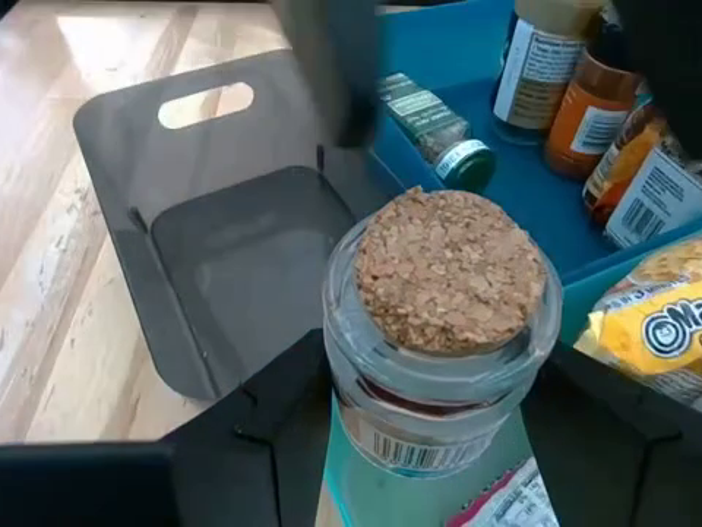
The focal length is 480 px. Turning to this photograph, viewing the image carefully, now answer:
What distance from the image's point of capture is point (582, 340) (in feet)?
0.576

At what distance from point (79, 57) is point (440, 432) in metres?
0.483

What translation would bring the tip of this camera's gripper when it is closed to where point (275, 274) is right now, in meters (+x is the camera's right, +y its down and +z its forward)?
(-0.060, -0.012, 0.173)

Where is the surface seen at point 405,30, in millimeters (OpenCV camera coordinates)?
(42, -176, 355)

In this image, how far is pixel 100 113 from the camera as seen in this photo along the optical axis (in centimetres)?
25.1

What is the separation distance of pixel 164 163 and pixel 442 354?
27.1 centimetres

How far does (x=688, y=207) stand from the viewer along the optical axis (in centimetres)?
23.0

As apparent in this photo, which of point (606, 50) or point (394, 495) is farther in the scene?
point (606, 50)

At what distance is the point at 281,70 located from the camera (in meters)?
0.290

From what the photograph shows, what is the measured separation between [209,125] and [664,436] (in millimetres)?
284

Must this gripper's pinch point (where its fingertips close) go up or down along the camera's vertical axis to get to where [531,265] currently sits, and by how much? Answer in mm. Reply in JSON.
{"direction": "up", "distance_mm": 19}

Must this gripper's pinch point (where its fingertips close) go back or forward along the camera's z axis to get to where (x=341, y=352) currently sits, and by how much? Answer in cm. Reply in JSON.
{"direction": "back", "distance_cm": 3.7}

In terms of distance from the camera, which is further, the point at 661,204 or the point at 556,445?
the point at 661,204

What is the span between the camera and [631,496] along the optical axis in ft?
0.199

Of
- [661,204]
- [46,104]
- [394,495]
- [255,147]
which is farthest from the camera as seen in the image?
[46,104]

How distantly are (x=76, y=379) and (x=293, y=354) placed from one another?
0.651 ft

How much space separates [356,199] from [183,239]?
110mm

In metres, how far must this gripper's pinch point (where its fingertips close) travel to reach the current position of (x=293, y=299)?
0.169

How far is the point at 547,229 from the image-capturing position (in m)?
0.303

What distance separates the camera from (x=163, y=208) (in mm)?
308

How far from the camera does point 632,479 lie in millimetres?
60

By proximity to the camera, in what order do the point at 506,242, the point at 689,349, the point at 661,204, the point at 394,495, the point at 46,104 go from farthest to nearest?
the point at 46,104 → the point at 661,204 → the point at 394,495 → the point at 689,349 → the point at 506,242

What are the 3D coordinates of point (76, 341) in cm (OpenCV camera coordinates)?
(-14.2, 4.1, 25.3)

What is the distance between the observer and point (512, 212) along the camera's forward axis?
312 mm

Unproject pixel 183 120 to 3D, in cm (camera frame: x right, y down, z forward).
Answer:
(-10.2, -8.8, 29.6)

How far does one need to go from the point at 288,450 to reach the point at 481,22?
393 millimetres

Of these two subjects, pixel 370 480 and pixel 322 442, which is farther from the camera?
pixel 370 480
